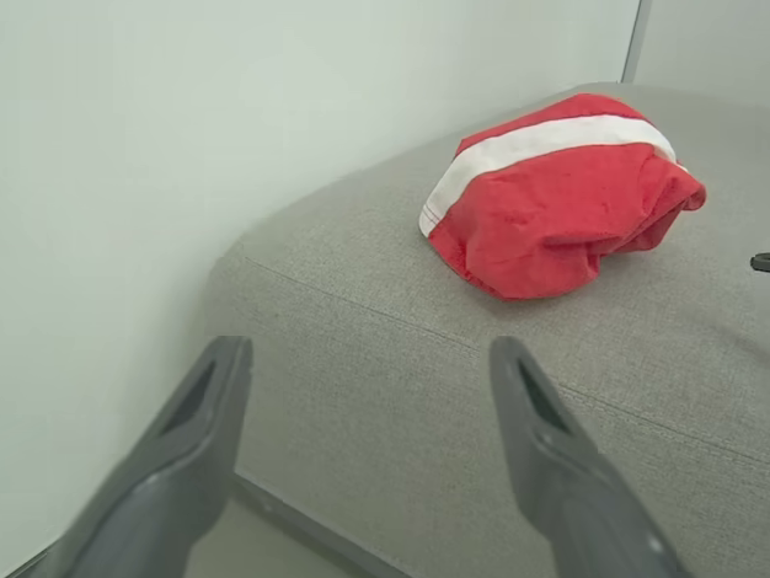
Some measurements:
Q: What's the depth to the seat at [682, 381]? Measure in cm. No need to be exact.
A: 37
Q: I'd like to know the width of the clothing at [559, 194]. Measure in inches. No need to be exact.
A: 7
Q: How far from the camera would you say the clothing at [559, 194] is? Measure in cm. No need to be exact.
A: 40
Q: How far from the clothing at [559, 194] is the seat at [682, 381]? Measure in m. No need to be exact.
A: 0.14
